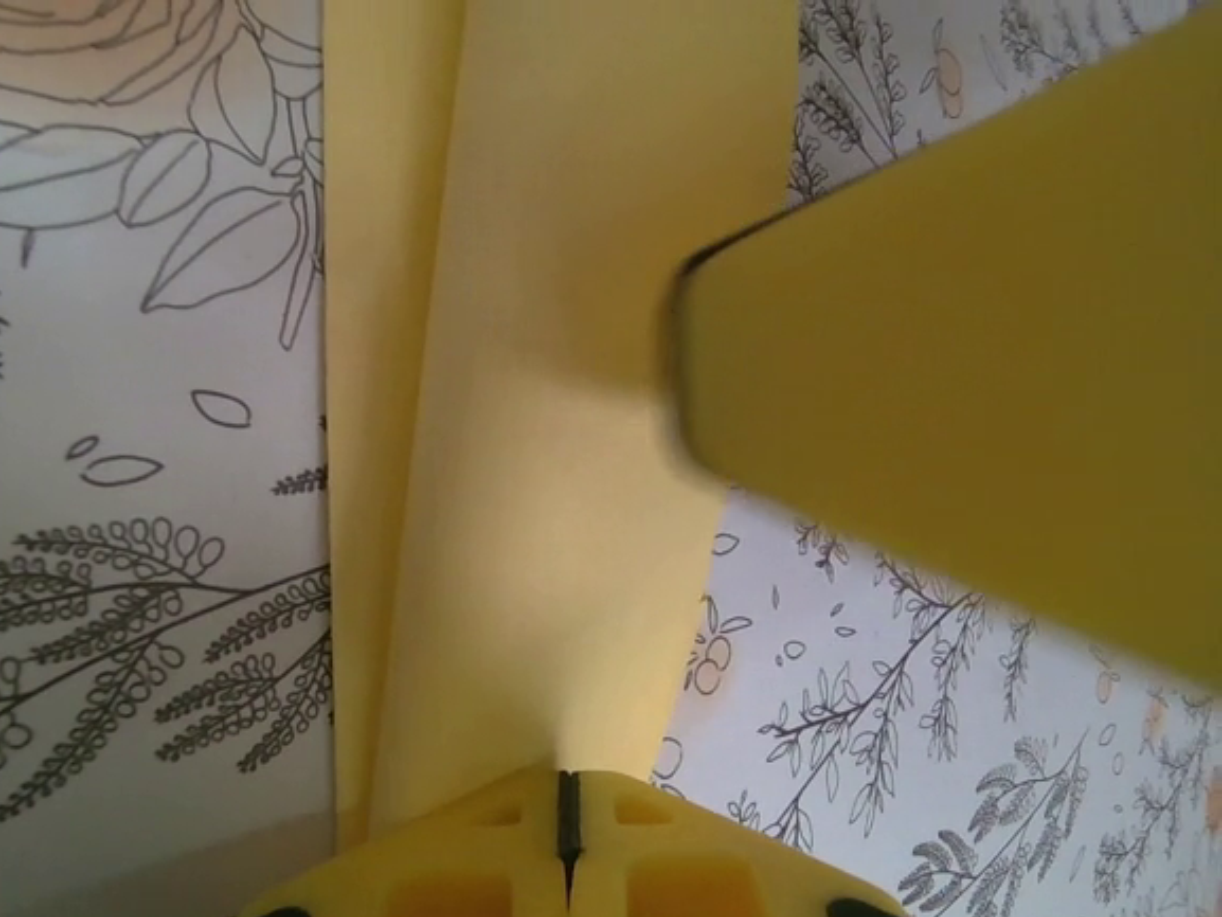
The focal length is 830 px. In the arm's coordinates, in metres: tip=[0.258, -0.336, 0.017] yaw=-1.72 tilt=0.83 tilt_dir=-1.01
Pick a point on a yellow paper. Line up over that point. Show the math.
Yellow paper: at (621, 132)
Going straight down, the gripper lands at: (542, 802)
Gap right in the picture ~ 0.008 m
Gap up in the picture ~ 0.080 m
Picture right, in the arm's axes = (cos(yaw), sin(yaw)) = (cos(-1.72), sin(-1.72)) = (-0.149, -0.989)
Picture up, in the arm's axes = (-sin(yaw), cos(yaw)) = (0.989, -0.149)
Move = gap right * picture right + gap up * picture up = 0.008 * (-0.149, -0.989) + 0.080 * (0.989, -0.149) = (0.078, -0.020) m
New position = tip + move = (0.258, -0.336) + (0.078, -0.020) = (0.336, -0.356) m
Distance to move = sqrt(0.078**2 + (-0.020)**2) = 0.081 m
Lined up before the move (within 0.02 m)? 0.081 >= 0.02, so no
